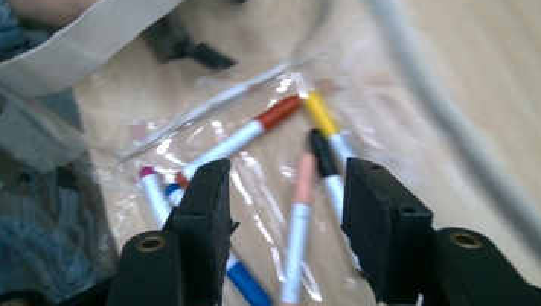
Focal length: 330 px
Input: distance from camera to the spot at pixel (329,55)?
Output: 33.8 centimetres
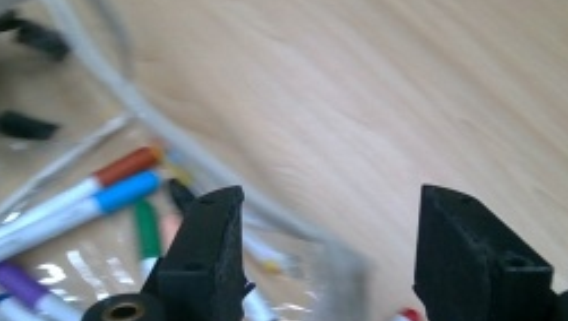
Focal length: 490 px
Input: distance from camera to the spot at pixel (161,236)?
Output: 33.9 centimetres
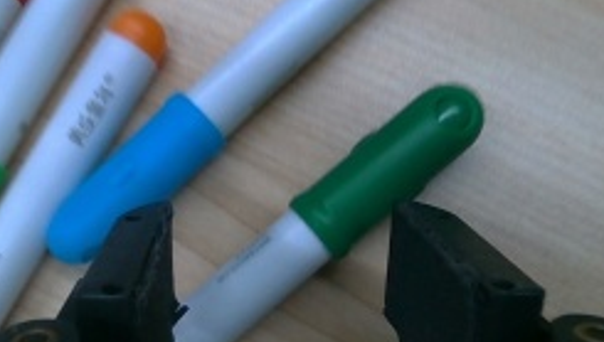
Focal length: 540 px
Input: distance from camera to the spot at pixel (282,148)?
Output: 13.3 centimetres
